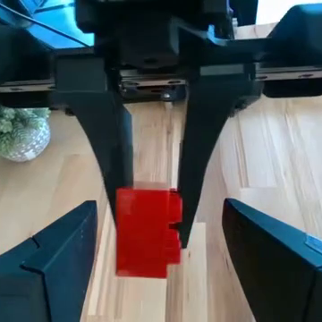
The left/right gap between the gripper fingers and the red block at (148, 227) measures 0.005 m left.
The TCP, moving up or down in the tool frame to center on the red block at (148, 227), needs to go 0.008 m down.
